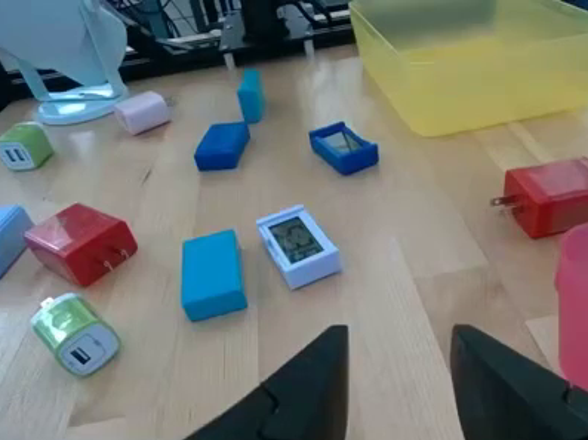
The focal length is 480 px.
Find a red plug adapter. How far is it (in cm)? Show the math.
Position in the image: (82, 242)
Edge pixels: (46, 266), (116, 219)
Size in the image = sqrt((116 - 46)**2 + (266 - 219)**2) = 84 px
True size ~ 5.5 cm
Distance from the camera = focal length * true size / size in the image = 480 * 5.5 / 84 = 31.4 cm
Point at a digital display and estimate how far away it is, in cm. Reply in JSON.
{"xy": [292, 234], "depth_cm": 30.9}
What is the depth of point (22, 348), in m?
0.279
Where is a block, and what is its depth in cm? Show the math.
Position in the image: (212, 283)
Edge pixels: (181, 279), (239, 271)
Size in the image = sqrt((239 - 181)**2 + (279 - 271)**2) = 59 px
True size ~ 3.5 cm
Distance from the camera = focal length * true size / size in the image = 480 * 3.5 / 59 = 28.5 cm
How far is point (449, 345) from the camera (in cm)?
24.8
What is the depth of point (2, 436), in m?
0.235
